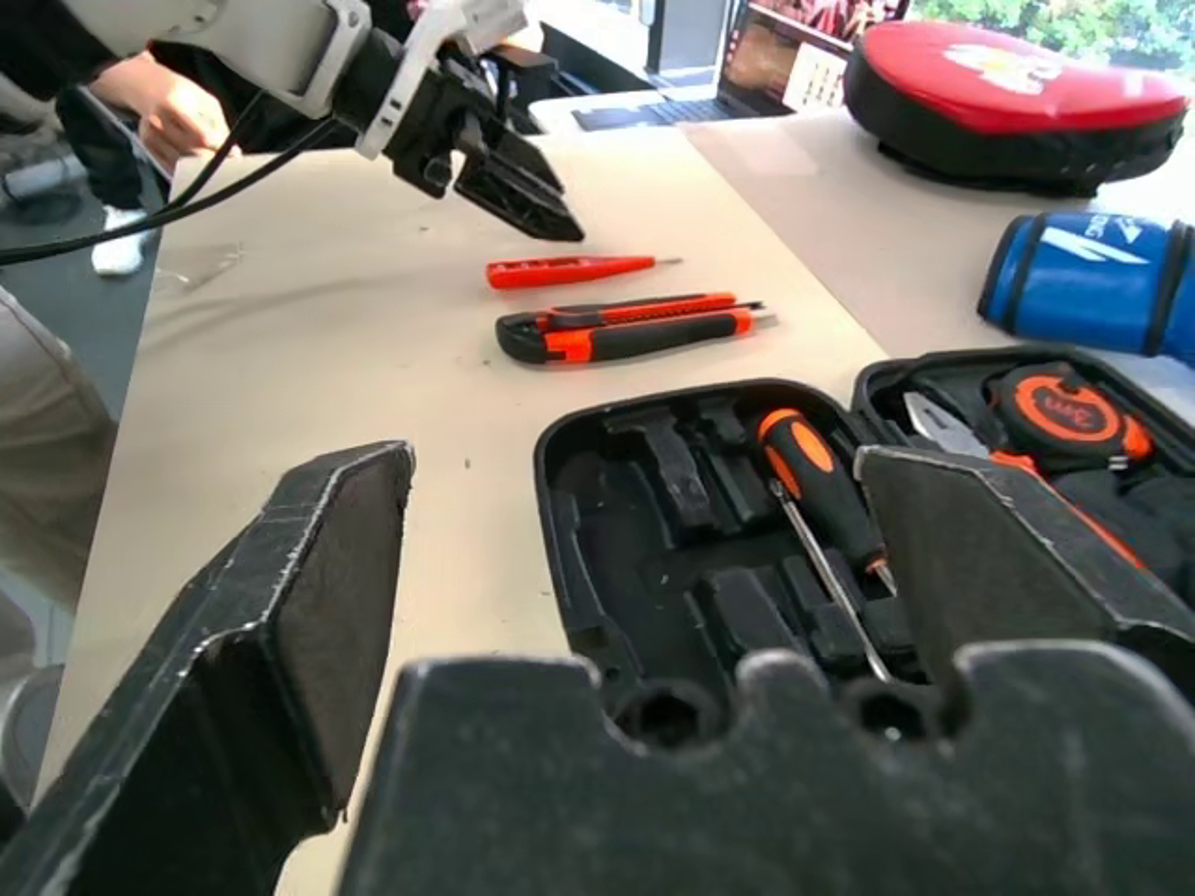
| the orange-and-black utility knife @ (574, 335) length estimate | 5.7 inches. |
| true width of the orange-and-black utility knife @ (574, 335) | 1.1 inches. |
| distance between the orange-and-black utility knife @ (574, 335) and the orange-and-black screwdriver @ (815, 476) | 5.6 inches. |
